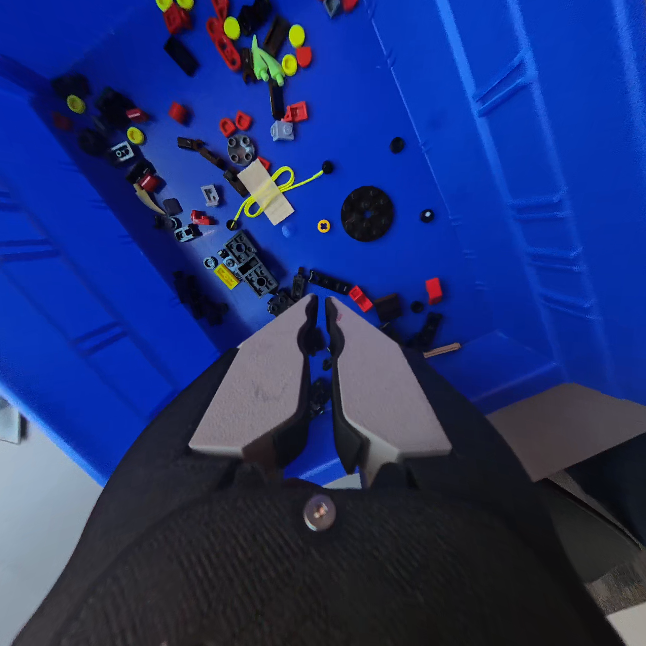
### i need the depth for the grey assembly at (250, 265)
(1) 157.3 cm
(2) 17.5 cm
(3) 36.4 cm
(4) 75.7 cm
2

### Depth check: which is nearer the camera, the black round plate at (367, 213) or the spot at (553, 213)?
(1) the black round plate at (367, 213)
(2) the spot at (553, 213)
2

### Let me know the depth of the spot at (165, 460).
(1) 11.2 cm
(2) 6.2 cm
2

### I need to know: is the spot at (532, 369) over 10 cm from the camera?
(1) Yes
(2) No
1

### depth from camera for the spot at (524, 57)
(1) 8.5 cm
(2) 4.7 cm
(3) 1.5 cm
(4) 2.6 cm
1

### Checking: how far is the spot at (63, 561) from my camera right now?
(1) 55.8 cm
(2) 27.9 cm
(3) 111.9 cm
2

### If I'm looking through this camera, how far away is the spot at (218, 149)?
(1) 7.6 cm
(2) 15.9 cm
2

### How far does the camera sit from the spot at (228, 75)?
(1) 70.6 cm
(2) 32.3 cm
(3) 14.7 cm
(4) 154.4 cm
3

